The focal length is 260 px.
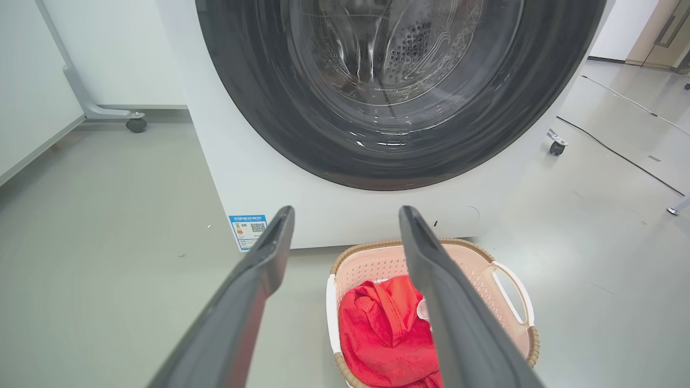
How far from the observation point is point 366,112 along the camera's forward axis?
0.40 m

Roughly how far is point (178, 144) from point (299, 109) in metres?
0.81

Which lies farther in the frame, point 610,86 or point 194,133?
point 610,86

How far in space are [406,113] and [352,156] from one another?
0.11 meters

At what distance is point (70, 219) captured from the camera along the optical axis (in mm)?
650

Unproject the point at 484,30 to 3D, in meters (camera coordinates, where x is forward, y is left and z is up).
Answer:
(0.350, -0.190, 0.243)

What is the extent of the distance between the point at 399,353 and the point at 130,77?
1.23 m

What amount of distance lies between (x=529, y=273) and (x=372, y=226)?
40.3 centimetres

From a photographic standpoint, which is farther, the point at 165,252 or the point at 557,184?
the point at 557,184

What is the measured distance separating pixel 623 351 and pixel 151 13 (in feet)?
4.92

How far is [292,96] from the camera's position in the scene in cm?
34.8

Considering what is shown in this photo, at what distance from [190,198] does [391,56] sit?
655 mm

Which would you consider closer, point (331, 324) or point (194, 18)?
point (194, 18)

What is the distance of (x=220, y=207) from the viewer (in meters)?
0.71

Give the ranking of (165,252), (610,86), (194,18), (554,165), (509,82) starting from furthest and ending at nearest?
(610,86)
(554,165)
(165,252)
(509,82)
(194,18)

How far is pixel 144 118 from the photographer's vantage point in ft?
3.39

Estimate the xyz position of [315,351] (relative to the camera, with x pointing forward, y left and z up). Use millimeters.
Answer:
(462, 55, -258)

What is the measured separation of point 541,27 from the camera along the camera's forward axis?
0.32 meters

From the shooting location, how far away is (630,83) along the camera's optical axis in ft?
7.22

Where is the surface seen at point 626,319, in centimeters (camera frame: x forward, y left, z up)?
(53.3, -60.9, -24.7)

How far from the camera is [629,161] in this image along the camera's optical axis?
1.08m

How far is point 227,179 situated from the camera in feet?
1.44

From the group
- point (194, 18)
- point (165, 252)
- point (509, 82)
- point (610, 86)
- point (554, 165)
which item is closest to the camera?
point (194, 18)
